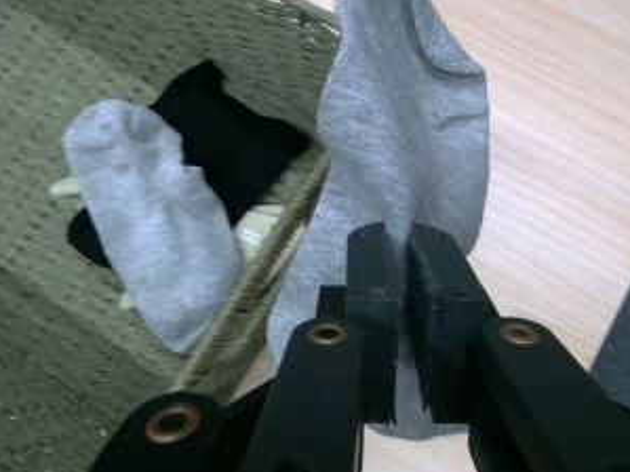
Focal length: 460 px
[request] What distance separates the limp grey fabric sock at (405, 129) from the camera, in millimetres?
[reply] 121 mm from the camera.
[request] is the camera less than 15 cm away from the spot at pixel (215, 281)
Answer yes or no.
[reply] No
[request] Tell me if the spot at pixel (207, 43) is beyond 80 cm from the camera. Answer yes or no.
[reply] No
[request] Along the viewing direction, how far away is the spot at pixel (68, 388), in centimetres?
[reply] The spot at pixel (68, 388) sits about 32 cm away.
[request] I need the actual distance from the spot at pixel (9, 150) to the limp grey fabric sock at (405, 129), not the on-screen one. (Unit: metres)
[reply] Close to 0.35 m.
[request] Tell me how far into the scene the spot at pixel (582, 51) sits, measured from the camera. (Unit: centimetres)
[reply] It's about 33 cm away.
